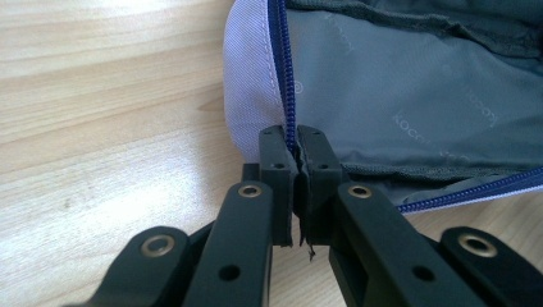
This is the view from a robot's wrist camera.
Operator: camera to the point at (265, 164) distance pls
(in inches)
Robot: approx. 3.4 inches
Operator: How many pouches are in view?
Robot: One.
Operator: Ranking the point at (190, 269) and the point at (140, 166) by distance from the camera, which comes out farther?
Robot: the point at (140, 166)
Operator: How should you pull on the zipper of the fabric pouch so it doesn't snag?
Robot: Gently, along its track, keeping fabric clear.
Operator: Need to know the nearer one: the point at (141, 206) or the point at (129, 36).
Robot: the point at (141, 206)
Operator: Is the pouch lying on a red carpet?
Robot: No, it's on a light wood-grain surface.
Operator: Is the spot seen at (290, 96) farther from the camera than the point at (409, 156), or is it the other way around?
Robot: the point at (409, 156)
